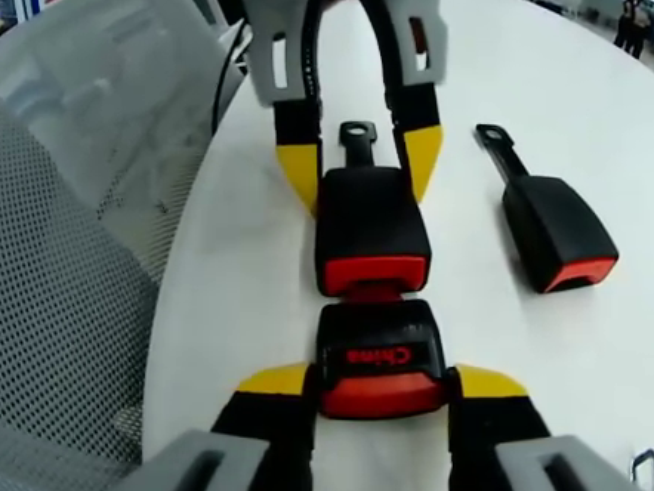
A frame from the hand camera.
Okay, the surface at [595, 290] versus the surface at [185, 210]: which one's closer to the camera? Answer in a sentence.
Between the surface at [595, 290] and the surface at [185, 210], the one more in the foreground is the surface at [595, 290].

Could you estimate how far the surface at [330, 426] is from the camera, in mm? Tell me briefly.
The surface at [330, 426] sits 112 millimeters from the camera.

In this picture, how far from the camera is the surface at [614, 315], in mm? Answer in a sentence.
Seen from the camera, the surface at [614, 315] lies at a depth of 118 millimeters.

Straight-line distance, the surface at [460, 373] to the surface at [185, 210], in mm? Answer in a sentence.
The surface at [185, 210] lies at a distance from the surface at [460, 373] of about 183 millimeters.

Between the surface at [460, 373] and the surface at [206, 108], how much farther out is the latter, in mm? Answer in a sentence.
The front-to-back separation from the surface at [460, 373] back to the surface at [206, 108] is 179 millimeters.

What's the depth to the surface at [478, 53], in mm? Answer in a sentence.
The range from the camera to the surface at [478, 53] is 349 millimeters.

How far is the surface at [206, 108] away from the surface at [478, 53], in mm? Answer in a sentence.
Between the surface at [206, 108] and the surface at [478, 53], the distance is 372 millimeters.

